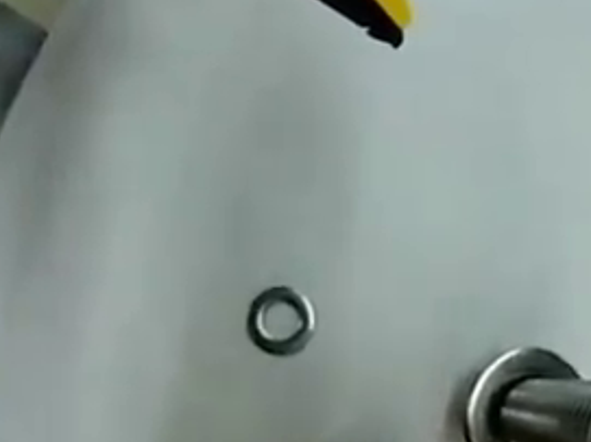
Along the viewing direction, how far away is the large bolt at 585,425?
a. 8.6 cm
b. 6.0 cm
b. 6.0 cm
Range to the spot at pixel 86,203?
a. 1.5 cm
b. 3.3 cm
c. 7.0 cm
d. 14.8 cm
d. 14.8 cm
Quick one: depth of the spot at pixel 511,166?
a. 13.5 cm
b. 6.4 cm
c. 3.0 cm
a. 13.5 cm
I want to know how far the spot at pixel 230,349 is from the camera.
a. 6.0 cm
b. 12.7 cm
b. 12.7 cm
Is the separation between the spot at pixel 59,399 and the camera under 6 cm?
a. No
b. Yes
a. No
In the actual world, the spot at pixel 86,203 is how far from the large bolt at 585,425?
a. 30.7 cm
b. 15.4 cm
b. 15.4 cm
What's the distance from my viewpoint to the spot at pixel 533,221?
a. 12.9 cm
b. 19.1 cm
a. 12.9 cm
